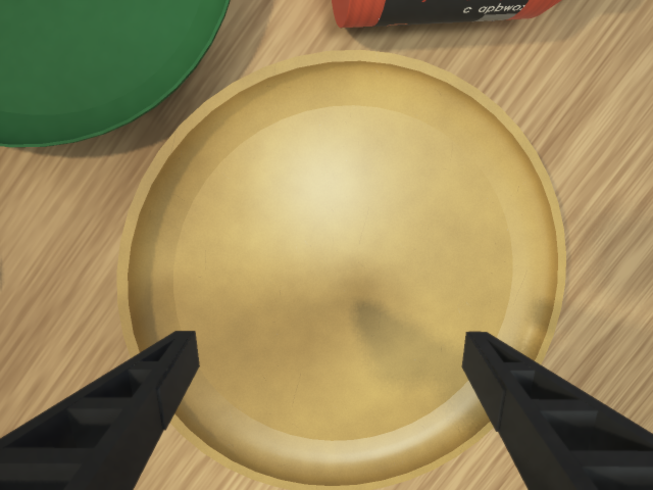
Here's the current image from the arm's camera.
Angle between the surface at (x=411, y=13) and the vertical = 12 deg
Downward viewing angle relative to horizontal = 78 deg
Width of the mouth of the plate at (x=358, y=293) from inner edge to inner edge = 8.8 inches
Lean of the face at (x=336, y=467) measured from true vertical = 52 deg
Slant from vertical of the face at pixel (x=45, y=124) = 59 deg
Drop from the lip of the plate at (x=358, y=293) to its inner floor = 0.6 inches
